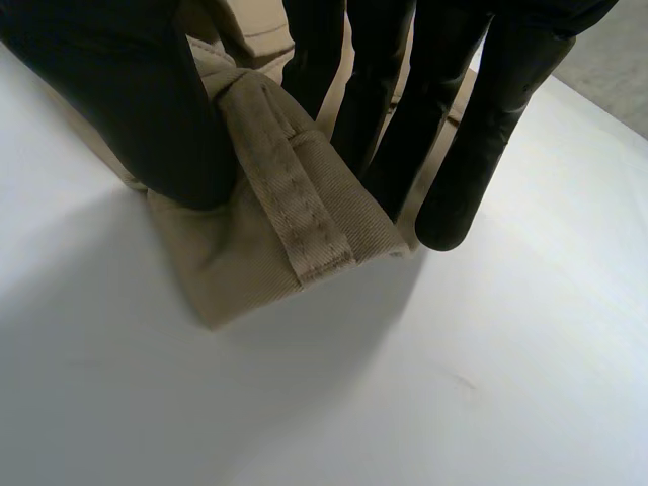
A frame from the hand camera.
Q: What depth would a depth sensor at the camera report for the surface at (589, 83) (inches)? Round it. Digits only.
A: 24
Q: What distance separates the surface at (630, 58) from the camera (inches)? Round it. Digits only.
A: 22
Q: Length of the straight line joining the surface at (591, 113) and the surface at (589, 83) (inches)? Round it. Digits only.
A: 4
